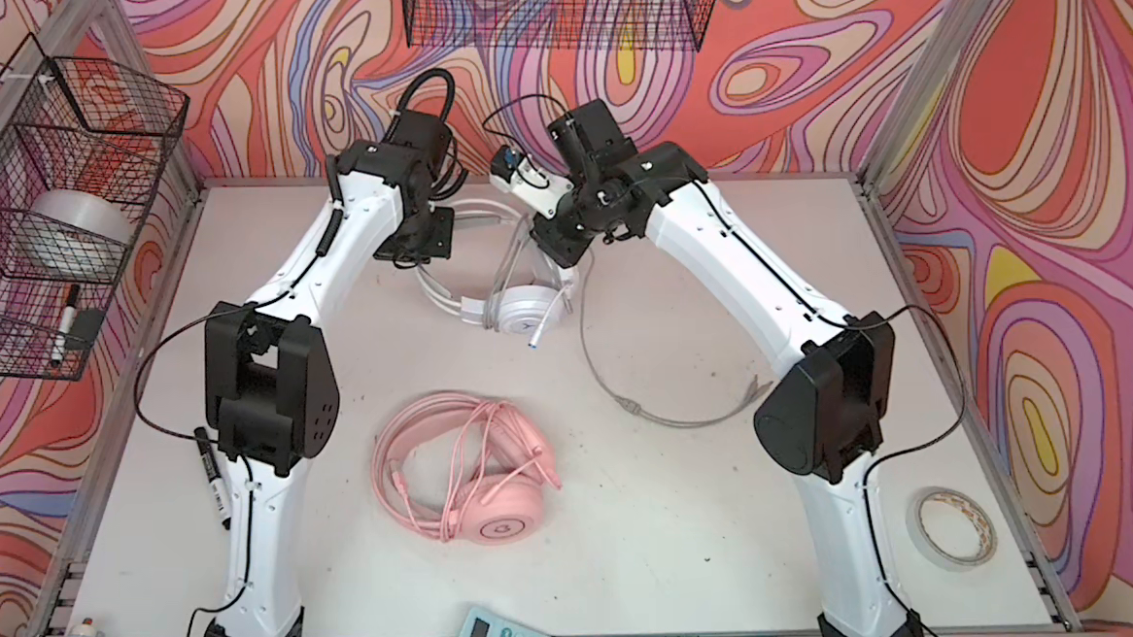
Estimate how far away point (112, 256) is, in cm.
74.0
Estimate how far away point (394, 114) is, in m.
0.793
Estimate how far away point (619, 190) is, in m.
0.648
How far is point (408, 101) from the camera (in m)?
0.799
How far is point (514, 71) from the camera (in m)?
1.128
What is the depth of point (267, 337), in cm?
58.5
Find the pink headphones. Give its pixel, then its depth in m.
(515, 470), 0.774 m
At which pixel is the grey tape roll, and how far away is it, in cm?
(75, 232), 71.2 cm
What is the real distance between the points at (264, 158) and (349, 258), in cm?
70.2
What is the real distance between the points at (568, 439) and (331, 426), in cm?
40.8
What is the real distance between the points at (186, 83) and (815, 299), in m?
0.961
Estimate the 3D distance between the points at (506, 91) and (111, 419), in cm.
76.2
